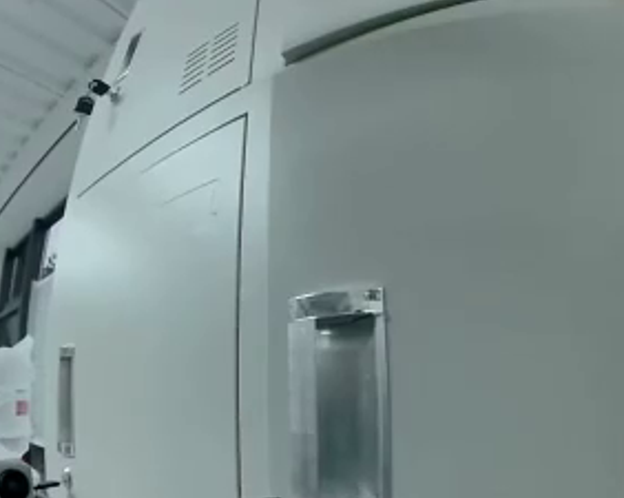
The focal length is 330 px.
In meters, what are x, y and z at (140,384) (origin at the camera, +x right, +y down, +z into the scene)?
(-0.120, 0.089, 0.203)

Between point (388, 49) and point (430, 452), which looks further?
point (388, 49)

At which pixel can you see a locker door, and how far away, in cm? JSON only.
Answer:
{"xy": [565, 337], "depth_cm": 10.0}

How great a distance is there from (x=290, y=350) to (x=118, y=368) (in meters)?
0.17

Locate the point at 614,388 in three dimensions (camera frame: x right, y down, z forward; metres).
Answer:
(0.107, 0.042, 0.086)

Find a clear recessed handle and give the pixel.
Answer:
(335, 406)

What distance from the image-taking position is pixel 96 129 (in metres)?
0.39

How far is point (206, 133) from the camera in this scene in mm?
249

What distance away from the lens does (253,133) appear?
0.22m

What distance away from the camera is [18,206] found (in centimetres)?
238.0

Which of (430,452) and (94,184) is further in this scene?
(94,184)

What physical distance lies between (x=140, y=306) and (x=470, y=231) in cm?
21.6

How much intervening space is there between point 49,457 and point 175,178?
310 mm

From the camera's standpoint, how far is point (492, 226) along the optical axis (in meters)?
0.13

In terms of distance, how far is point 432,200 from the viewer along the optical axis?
0.14 m

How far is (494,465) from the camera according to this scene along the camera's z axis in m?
0.09

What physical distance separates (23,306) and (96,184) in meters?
3.01

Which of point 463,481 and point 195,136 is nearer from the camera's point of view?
point 463,481

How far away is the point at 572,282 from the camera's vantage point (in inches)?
4.17
